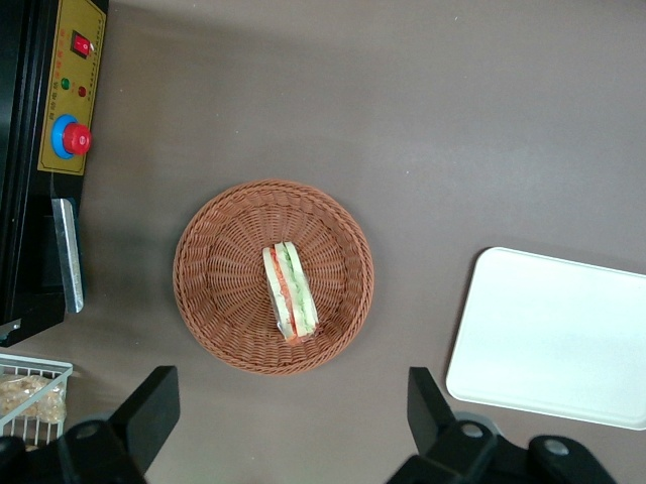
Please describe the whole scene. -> A grey surface is seen from above, with a sandwich in a round brown basket near the middle and a white rectangular board or tray on the right. On the left are a black machine with a yellow control panel and, below it, part of a white rack holding a bagged item. Two black gripper fingers reach in from the bottom edge.
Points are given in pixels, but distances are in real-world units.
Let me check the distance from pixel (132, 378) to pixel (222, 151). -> The distance separating pixel (132, 378) and pixel (222, 151) is roughly 0.400 m.
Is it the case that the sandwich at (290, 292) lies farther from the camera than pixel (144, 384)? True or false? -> True
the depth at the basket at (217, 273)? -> From the lens, the basket at (217, 273) is about 0.610 m away.
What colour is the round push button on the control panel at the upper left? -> The round push button is red, with a blue ring around its base.
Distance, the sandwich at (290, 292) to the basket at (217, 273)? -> The straight-line distance between the sandwich at (290, 292) and the basket at (217, 273) is 0.144 m.
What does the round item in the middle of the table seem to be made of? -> It seems to be made of woven wicker or a similar material.
